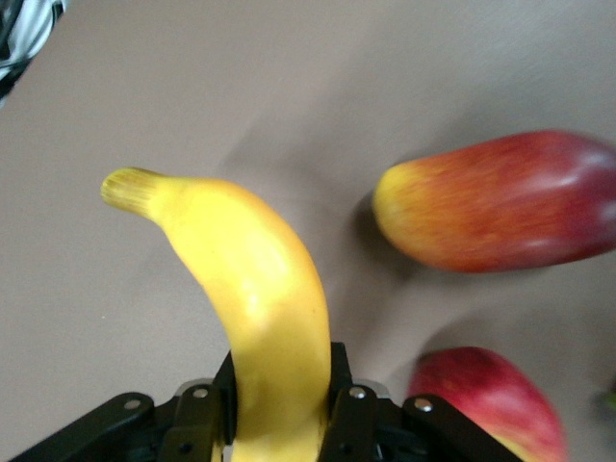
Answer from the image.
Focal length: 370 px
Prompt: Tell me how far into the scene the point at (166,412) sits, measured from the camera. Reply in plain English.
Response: The point at (166,412) sits about 11.5 cm away.

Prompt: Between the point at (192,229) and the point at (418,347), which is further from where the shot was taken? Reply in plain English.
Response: The more distant is the point at (418,347).

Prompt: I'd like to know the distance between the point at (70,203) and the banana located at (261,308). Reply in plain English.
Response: Straight line: 20.2 cm.

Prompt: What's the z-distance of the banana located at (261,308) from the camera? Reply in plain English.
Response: About 12.0 cm.

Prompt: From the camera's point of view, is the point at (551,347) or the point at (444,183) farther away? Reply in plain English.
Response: The farther one is the point at (551,347).

